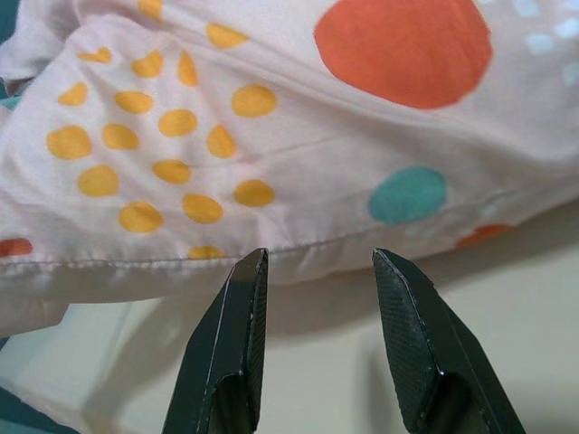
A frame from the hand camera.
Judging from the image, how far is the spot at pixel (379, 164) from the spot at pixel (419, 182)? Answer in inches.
0.7 inches
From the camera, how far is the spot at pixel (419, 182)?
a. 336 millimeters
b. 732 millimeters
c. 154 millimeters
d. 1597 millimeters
c. 154 millimeters
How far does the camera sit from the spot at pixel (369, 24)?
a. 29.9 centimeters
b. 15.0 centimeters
b. 15.0 centimeters
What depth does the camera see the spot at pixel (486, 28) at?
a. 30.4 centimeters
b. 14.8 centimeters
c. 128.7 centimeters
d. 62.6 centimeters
b. 14.8 centimeters
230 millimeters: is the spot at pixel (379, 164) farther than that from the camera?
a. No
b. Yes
a. No
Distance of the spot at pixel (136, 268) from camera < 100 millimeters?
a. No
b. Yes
a. No
